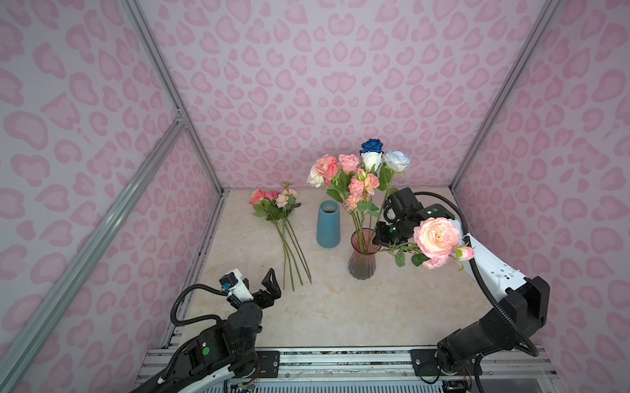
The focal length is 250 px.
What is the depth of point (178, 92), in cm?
89.8
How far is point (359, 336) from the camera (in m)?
0.802
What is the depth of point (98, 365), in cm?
61.6
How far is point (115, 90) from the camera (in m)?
0.672
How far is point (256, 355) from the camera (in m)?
0.664
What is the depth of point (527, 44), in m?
0.774
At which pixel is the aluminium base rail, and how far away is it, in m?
(273, 370), 0.735 m
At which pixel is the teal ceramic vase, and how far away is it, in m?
(328, 226), 0.933 m
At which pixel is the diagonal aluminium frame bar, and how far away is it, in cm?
(77, 271), 52.7 cm
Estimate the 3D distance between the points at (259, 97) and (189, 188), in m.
0.478
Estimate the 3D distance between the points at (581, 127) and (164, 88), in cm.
127.6
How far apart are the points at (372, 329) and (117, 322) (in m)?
0.750
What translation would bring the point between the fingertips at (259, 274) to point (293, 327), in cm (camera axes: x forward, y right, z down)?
8.5, 9.3, 20.3
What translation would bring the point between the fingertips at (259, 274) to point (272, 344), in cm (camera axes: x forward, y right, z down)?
5.7, 2.6, 24.4
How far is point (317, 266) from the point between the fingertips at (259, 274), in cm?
28.5
